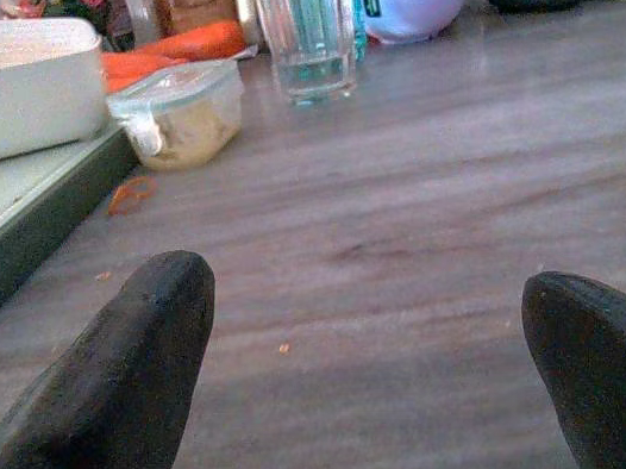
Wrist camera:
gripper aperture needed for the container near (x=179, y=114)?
Roughly 0.078 meters.
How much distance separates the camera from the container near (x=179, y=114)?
Roughly 0.272 meters.
